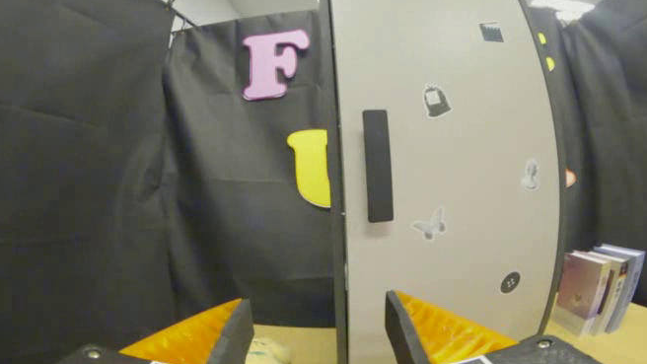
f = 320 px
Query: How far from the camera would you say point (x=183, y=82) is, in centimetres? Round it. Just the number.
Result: 126
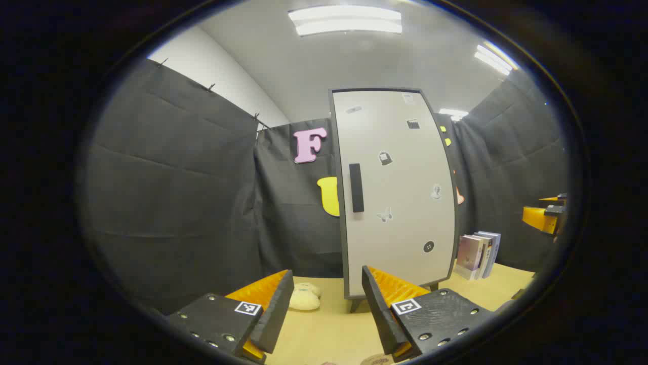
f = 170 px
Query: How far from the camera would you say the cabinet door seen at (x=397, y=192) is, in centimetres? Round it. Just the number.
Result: 52
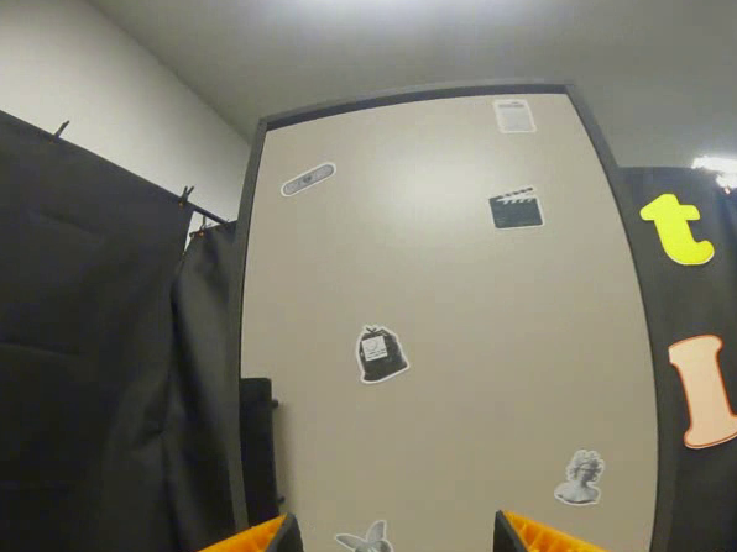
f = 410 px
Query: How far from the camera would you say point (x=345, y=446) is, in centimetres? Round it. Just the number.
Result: 29
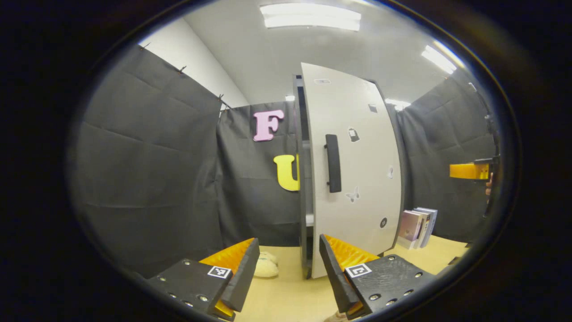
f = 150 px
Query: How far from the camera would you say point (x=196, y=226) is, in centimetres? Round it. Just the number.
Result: 80
